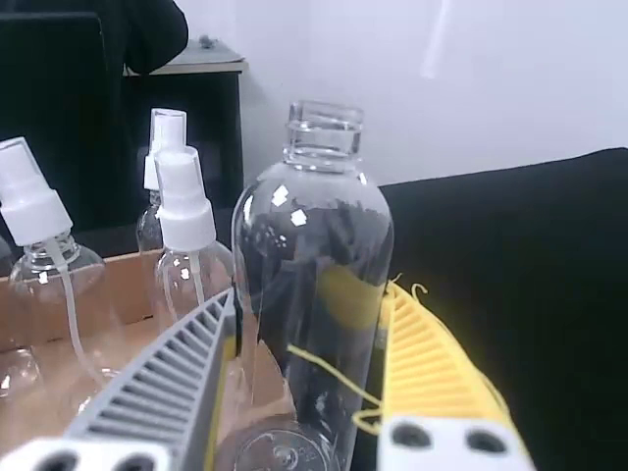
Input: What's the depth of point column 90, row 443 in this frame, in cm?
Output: 7.3 centimeters.
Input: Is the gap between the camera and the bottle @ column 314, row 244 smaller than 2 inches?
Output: No.
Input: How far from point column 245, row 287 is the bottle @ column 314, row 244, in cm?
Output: 2.3 centimeters.
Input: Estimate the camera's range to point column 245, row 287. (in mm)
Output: 116 millimeters.
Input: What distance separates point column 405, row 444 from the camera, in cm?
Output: 7.7 centimeters.
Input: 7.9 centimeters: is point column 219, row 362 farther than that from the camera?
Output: Yes.
